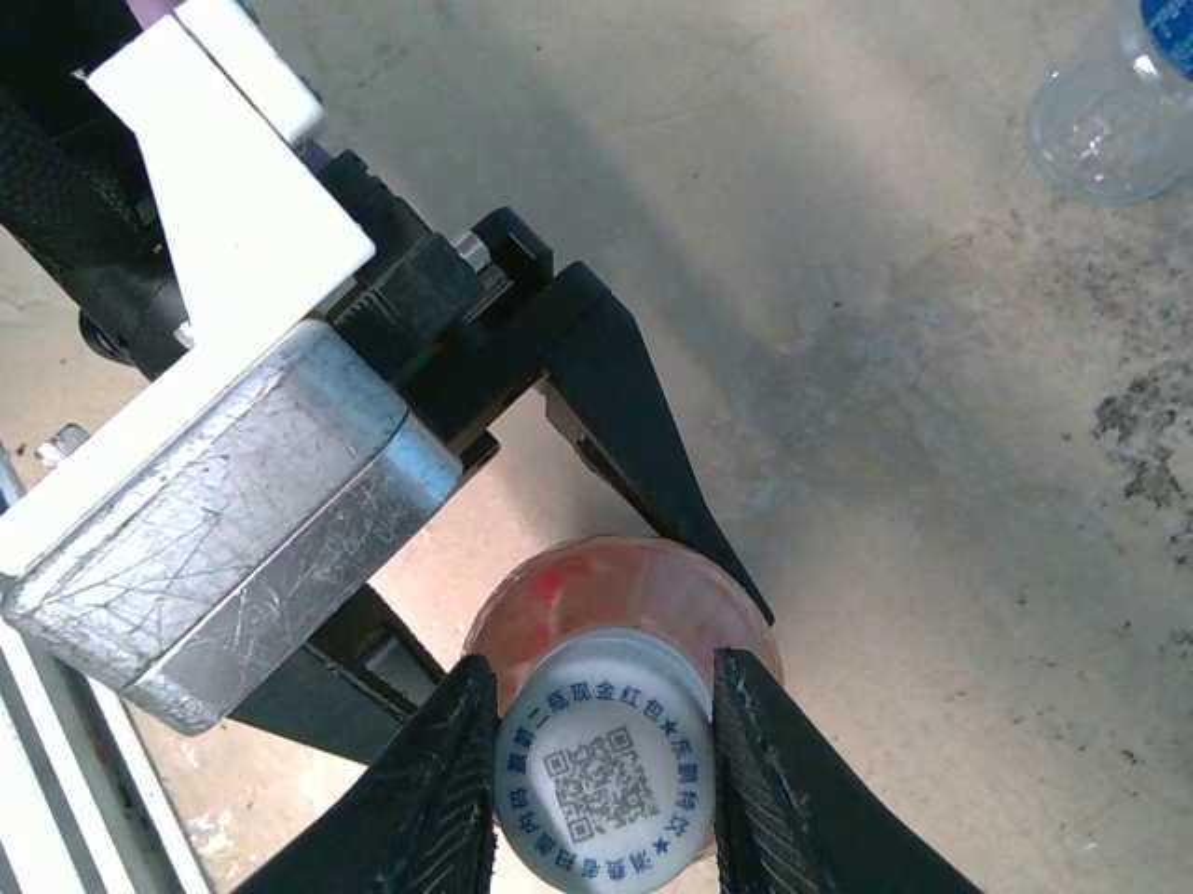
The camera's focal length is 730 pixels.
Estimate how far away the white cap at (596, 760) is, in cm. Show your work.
True span ~ 2.7 cm
Opposite edges: (496, 760), (713, 760)
Span in pixels = 713 - 496 = 217 px
Distance from the camera = focal length * true span / span in pixels = 730 * 2.7 / 217 = 9.1 cm
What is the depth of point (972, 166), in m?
0.299
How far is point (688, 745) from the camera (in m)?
0.089
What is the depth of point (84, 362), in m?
0.318
